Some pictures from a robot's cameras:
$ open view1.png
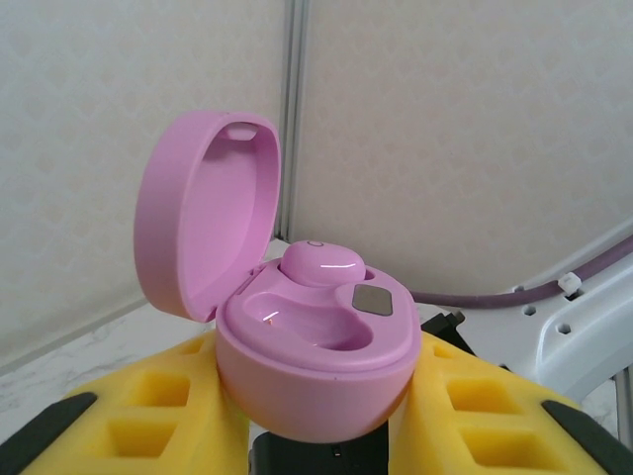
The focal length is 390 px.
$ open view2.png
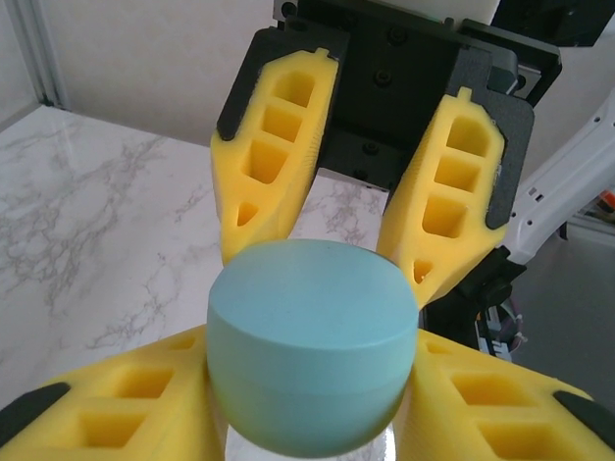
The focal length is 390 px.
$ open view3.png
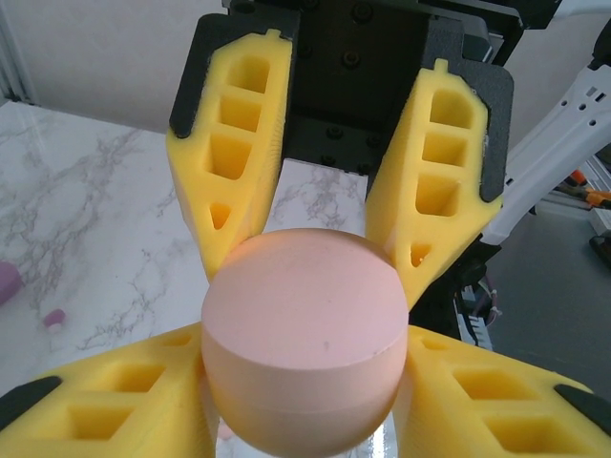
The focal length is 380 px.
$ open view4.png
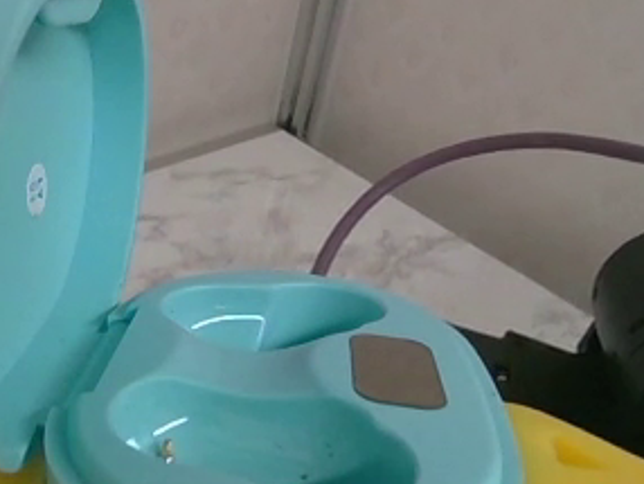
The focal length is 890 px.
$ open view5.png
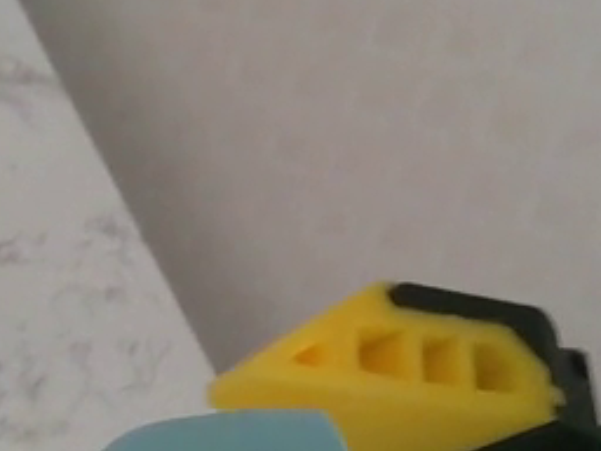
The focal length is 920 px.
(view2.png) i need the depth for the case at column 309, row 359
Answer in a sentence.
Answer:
The camera is 2.2 inches from the case at column 309, row 359.
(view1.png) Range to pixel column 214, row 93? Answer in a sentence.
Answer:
I'd estimate 27.3 inches.
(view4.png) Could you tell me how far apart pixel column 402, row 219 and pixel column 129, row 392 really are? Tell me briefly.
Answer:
Roughly 30.3 inches in a straight line.
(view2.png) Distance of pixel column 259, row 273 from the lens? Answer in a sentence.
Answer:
The camera is 2.9 inches from pixel column 259, row 273.
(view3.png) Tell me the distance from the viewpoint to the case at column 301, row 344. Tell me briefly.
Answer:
2.4 inches from the camera.
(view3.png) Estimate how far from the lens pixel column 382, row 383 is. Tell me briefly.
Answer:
Around 2.5 inches.
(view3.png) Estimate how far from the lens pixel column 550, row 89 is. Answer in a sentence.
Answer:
I'd estimate 25.6 inches.
